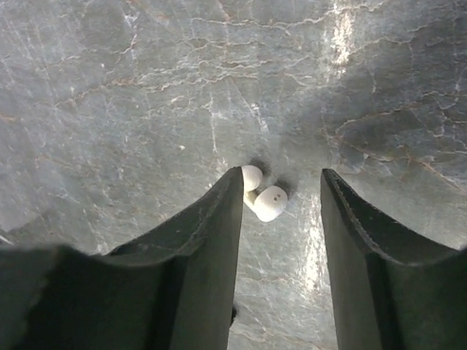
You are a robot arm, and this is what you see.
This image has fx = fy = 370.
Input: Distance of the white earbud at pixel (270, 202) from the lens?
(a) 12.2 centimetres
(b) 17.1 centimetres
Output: (b)
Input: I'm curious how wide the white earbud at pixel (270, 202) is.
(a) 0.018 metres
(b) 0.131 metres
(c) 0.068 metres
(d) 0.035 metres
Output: (a)
